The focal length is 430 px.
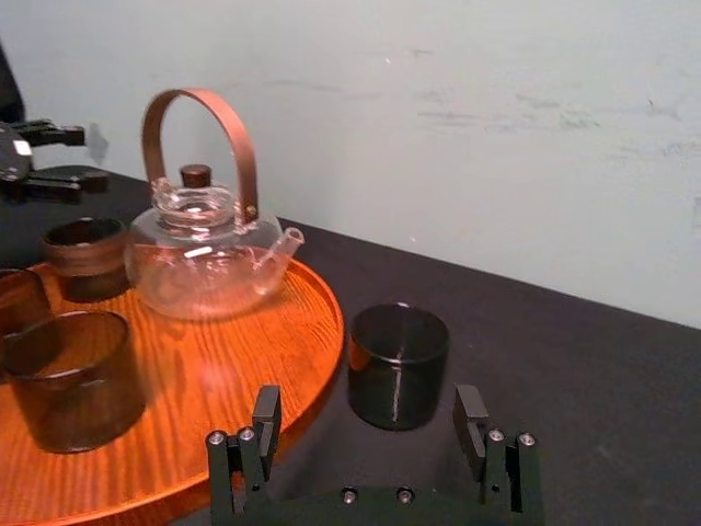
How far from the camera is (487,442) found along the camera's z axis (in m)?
0.149

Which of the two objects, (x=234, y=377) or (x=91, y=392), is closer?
(x=91, y=392)

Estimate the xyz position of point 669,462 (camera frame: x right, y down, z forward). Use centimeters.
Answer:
(19.6, 12.0, 26.5)

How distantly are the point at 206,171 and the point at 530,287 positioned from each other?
34.1cm

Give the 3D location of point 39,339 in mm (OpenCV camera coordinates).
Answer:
(-197, 44, 269)

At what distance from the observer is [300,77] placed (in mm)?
521

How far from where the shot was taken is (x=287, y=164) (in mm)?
582

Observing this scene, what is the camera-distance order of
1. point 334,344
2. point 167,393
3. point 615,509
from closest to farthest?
point 615,509, point 167,393, point 334,344

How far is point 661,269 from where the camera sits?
40.5cm

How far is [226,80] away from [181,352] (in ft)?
1.319

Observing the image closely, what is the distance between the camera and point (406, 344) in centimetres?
32.2

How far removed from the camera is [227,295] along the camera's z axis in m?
0.362

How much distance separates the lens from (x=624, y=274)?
42.3 cm

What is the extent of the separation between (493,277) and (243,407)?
30.3 centimetres

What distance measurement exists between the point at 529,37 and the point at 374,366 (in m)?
0.330

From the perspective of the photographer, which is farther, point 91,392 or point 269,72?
point 269,72

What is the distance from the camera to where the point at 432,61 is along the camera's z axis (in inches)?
17.18

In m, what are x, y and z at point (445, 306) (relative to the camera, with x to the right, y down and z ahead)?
(0.090, 0.036, 0.419)

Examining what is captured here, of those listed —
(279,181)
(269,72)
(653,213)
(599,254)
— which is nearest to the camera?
(653,213)

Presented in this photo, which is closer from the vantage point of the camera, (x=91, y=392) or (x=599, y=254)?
(x=91, y=392)

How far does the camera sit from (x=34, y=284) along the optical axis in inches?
12.69

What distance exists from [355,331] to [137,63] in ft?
2.014

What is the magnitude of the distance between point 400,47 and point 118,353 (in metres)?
0.389
